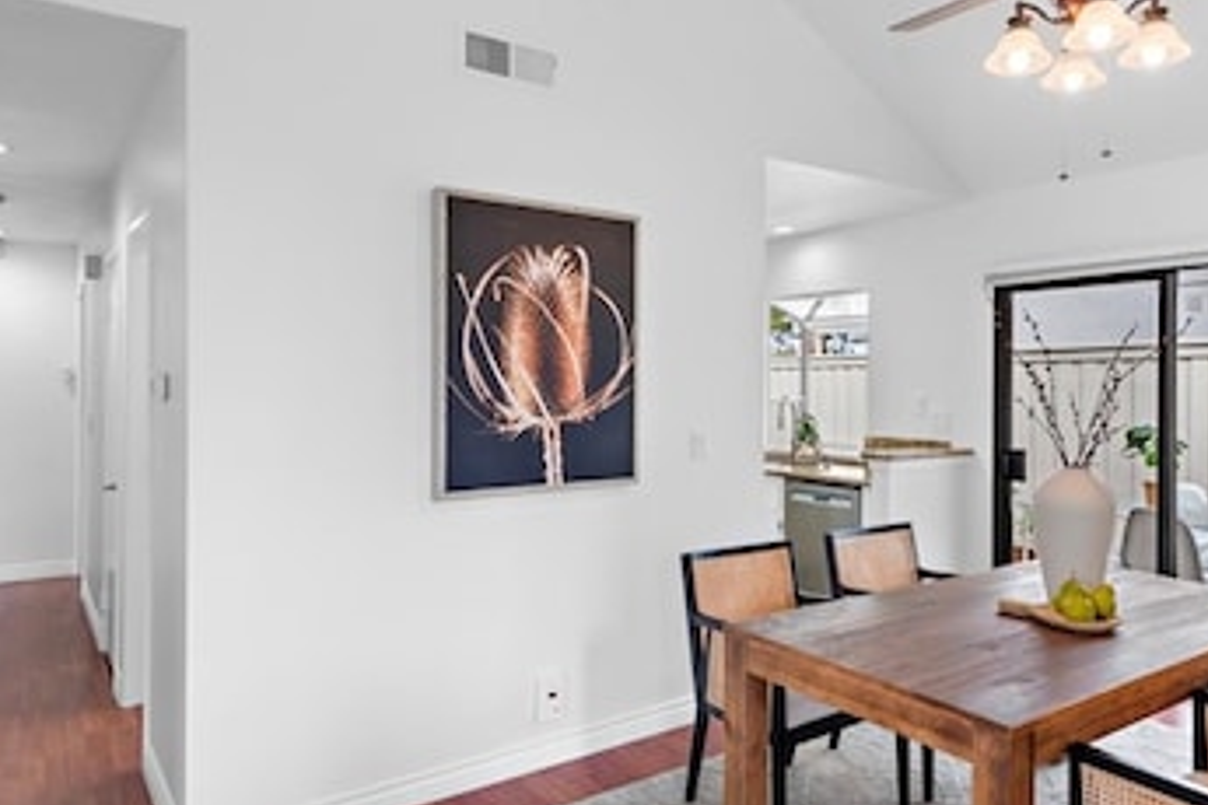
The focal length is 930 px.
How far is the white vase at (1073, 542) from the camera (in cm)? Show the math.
Edge pixels: (1073, 467), (1087, 588)
Physical size ~ 33.4 cm
Size in pixels = sqrt((1087 - 1073)**2 + (588 - 467)**2) = 122 px
Depth = focal length * physical size / size in pixels = 930 * 33.4 / 122 = 254.6 cm
